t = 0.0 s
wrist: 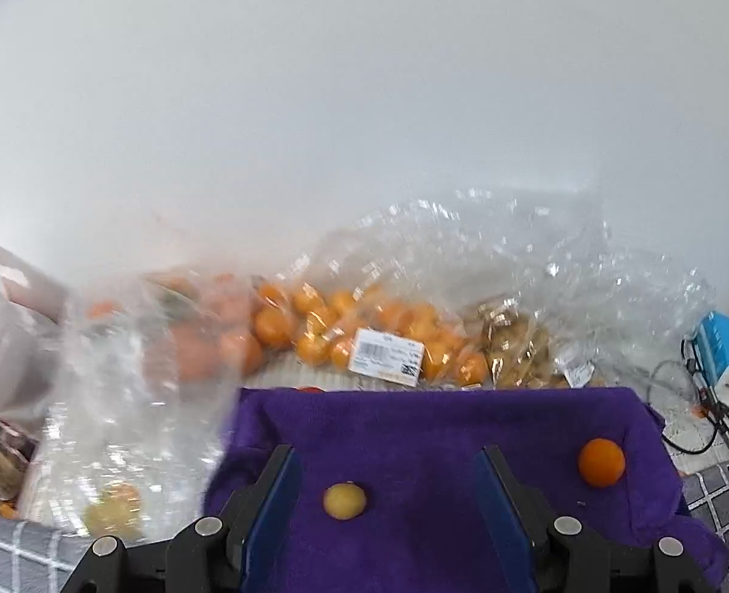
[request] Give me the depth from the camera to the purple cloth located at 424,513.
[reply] Maybe 8.3 in.
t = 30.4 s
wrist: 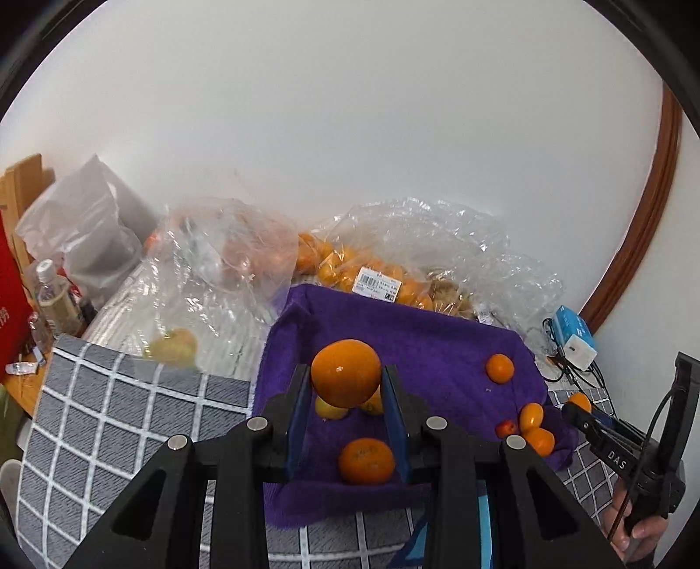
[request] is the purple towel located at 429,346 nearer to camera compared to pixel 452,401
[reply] no
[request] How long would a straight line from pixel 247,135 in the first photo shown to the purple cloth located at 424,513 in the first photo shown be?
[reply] It's about 13.2 in.
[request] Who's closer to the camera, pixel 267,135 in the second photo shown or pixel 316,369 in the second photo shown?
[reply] The closer one is pixel 316,369 in the second photo shown.
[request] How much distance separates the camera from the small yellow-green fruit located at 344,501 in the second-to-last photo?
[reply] Around 8.0 in.
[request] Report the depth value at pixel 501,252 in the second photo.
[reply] Approximately 15.6 in.
